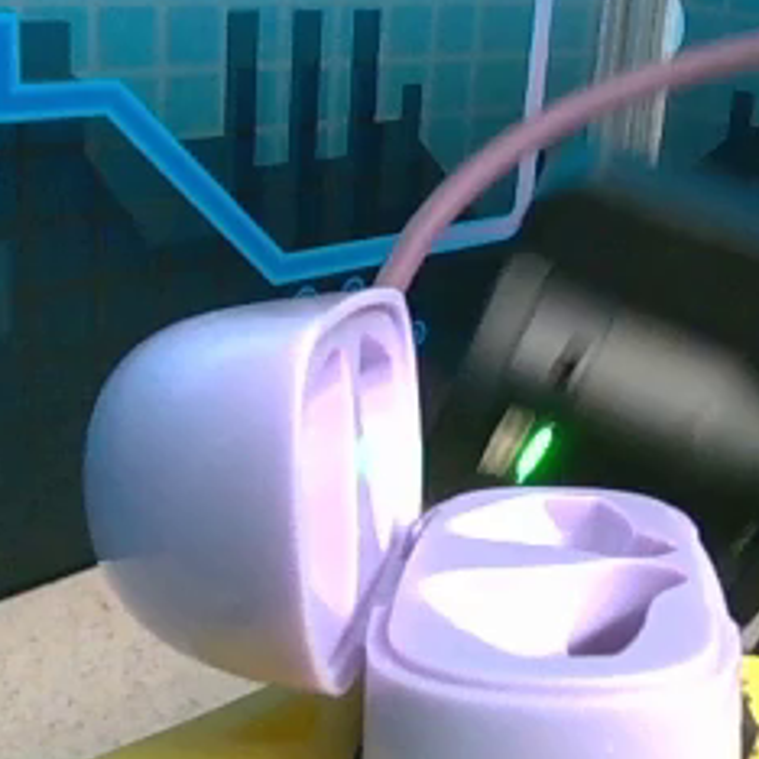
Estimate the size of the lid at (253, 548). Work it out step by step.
True span: about 2.0 cm
Edges: (253, 306), (253, 679)
Span in the image = 679 - 306 = 373 px
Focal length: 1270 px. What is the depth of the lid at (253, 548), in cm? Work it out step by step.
Depth = focal length * true span / span in the image = 1270 * 2.0 / 373 = 6.8 cm
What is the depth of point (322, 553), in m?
0.067
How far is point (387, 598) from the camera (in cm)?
7.3
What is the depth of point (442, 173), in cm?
80.5
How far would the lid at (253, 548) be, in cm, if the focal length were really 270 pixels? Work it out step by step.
Depth = focal length * true span / span in the image = 270 * 2.0 / 373 = 1.4 cm
